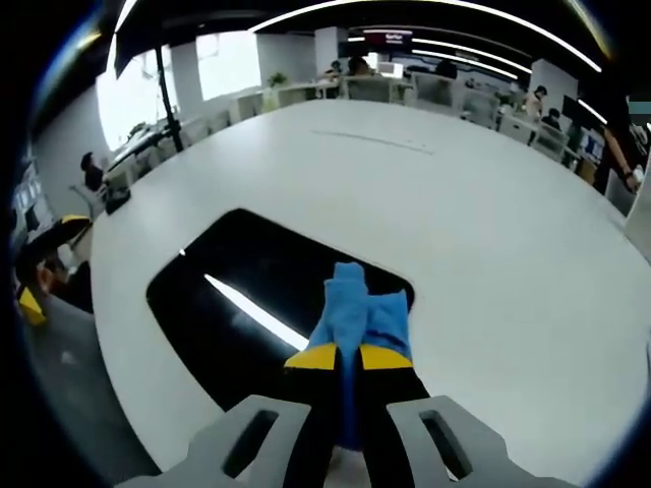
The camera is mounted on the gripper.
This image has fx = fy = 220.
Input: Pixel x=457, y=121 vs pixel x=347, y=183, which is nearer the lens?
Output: Pixel x=347, y=183.
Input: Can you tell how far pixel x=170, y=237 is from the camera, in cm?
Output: 22.6 centimeters.
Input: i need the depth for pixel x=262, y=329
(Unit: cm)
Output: 14.0 centimeters.
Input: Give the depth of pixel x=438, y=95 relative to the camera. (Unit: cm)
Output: 142.7 centimeters.
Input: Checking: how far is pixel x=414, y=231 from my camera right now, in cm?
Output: 21.3 centimeters.
